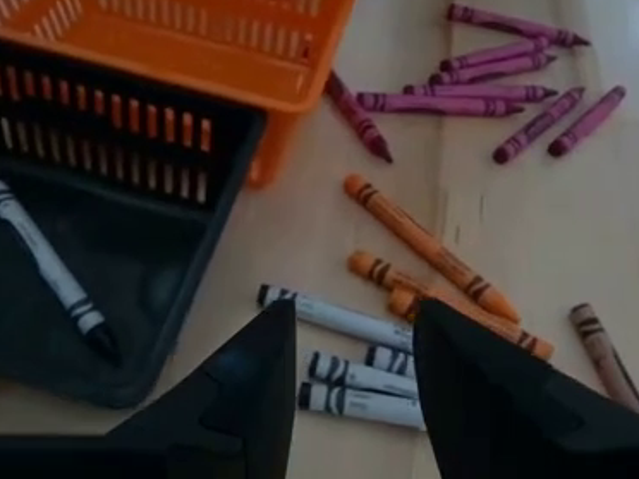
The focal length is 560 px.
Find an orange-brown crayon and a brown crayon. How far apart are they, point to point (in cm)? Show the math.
Orange-brown crayon: pixel (478, 291), depth ~ 22.0 cm
Brown crayon: pixel (603, 356), depth ~ 21.0 cm
Difference in the image plane ~ 5.1 cm
Depth difference = 22.0 - 21.0 = 1.0 cm
Distance = sqrt(difference in the image plane**2 + depth difference**2) = sqrt(5.1**2 + 1.0**2) = 5.2 cm
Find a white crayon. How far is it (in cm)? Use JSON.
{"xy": [383, 333], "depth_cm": 20.1}
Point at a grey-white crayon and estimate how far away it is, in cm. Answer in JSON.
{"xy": [352, 404], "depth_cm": 18.3}
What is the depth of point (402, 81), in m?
0.31
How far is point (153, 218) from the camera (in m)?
0.22
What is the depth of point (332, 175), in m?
0.26
